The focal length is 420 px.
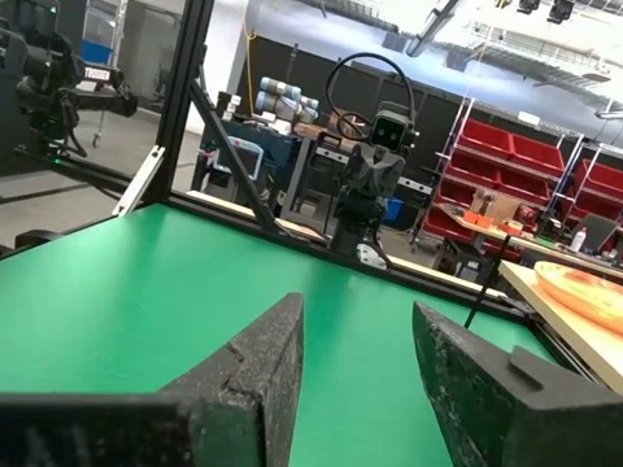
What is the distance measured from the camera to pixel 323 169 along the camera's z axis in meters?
0.62

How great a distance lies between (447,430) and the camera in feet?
0.27

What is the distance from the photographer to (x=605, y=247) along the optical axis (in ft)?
11.22

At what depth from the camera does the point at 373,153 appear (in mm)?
578

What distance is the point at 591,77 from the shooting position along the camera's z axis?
170.46 inches

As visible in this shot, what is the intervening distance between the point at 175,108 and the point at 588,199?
4213mm

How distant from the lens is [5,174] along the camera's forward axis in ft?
9.33

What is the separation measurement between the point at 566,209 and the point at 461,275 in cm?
172.5

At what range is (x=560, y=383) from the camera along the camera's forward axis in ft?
0.20

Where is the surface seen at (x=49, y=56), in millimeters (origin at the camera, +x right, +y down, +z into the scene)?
(-434, -294, 690)

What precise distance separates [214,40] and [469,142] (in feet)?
10.01

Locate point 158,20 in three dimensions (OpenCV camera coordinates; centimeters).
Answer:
(-170.3, -238.3, 465.6)

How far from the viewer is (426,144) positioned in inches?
156.70

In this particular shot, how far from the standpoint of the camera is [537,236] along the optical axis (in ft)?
10.65

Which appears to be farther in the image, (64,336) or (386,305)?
(386,305)

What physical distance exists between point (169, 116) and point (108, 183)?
0.18 m

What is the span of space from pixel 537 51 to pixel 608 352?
5.04 m

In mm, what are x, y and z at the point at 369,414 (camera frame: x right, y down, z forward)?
(52, 165, 379)

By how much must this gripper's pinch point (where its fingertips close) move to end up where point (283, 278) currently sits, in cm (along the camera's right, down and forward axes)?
(-5.2, 4.7, 50.8)

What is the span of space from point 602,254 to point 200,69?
3.54 metres

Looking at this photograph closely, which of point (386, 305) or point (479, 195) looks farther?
point (479, 195)

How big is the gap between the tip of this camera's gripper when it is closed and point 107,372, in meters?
0.29

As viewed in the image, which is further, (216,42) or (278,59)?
(216,42)

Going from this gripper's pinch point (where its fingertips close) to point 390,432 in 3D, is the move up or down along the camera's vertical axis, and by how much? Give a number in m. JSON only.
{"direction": "down", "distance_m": 0.156}

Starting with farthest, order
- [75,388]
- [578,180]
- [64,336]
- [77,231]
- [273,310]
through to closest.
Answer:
[578,180] → [77,231] → [64,336] → [75,388] → [273,310]

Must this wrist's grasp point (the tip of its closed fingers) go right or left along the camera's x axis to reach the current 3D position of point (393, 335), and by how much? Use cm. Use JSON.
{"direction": "right", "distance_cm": 9.8}

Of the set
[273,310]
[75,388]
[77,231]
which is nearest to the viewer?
[273,310]
